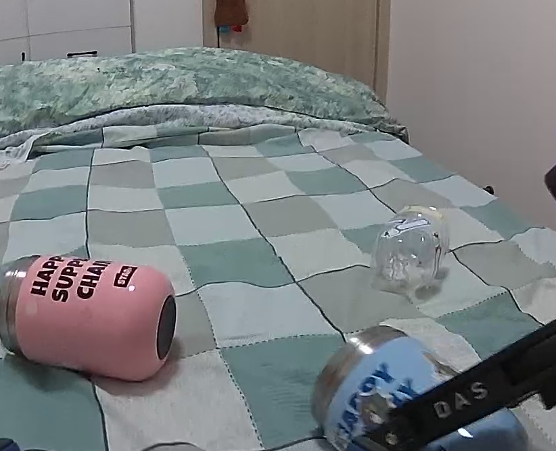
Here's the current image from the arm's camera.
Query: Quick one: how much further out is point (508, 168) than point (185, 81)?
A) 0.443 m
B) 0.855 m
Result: B
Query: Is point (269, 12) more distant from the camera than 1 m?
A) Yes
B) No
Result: A
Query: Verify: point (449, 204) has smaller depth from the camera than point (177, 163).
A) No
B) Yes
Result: B
